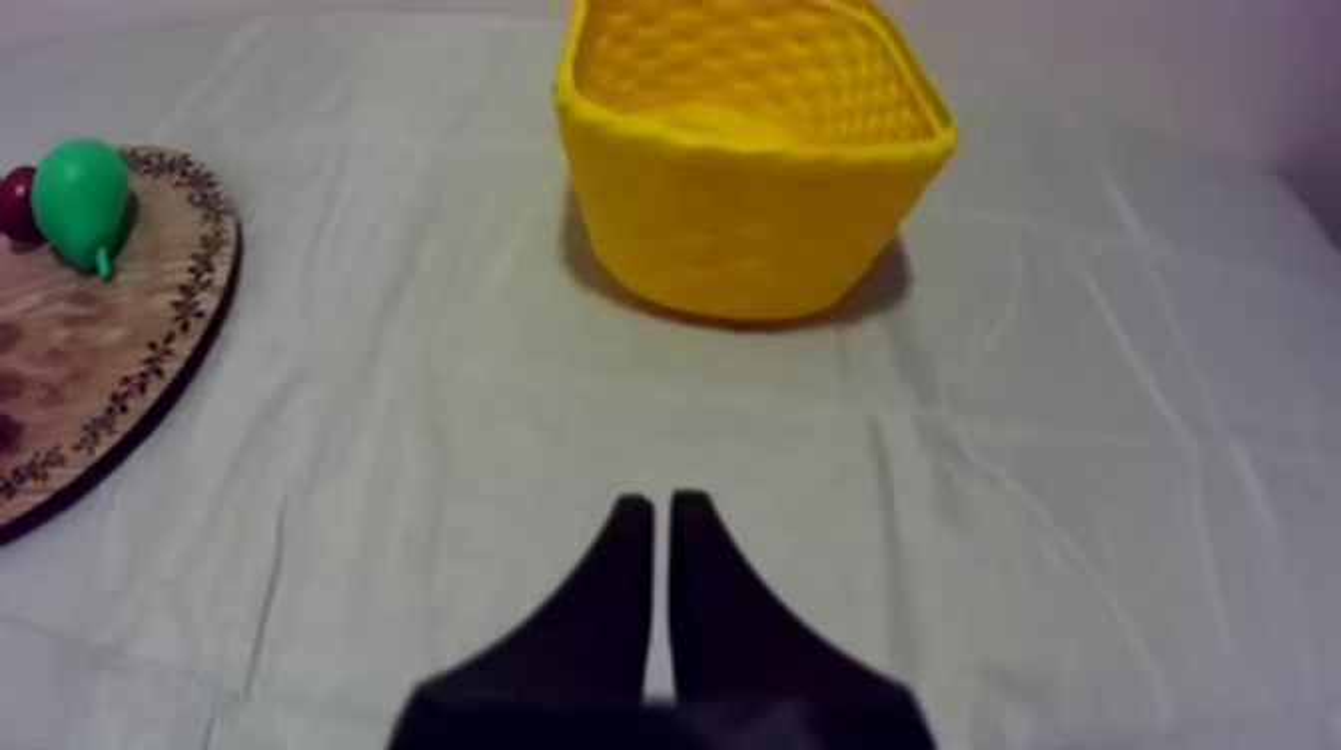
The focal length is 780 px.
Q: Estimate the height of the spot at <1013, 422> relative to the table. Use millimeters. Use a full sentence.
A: Relative to the table, the height of the spot at <1013, 422> is 0 mm.
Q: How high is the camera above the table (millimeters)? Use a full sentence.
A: The camera is 261 mm above the table.
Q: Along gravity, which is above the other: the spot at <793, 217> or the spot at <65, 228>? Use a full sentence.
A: Of the spot at <793, 217> and the spot at <65, 228>, the spot at <793, 217> is higher.
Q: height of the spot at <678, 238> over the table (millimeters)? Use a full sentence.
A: Relative to the table, the height of the spot at <678, 238> is 51 mm.
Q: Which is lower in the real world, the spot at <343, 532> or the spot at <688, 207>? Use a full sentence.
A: Of the spot at <343, 532> and the spot at <688, 207>, the spot at <343, 532> is lower.
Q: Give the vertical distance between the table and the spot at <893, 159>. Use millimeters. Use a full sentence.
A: Relative to the table, the height of the spot at <893, 159> is 105 mm.
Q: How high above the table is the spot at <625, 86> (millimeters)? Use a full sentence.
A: Relative to the table, the height of the spot at <625, 86> is 26 mm.
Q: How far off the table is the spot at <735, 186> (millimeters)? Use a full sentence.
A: The spot at <735, 186> is 86 mm above the table.
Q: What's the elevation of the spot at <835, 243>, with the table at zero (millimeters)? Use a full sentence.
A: Measured up from the table, the spot at <835, 243> is at 56 mm.
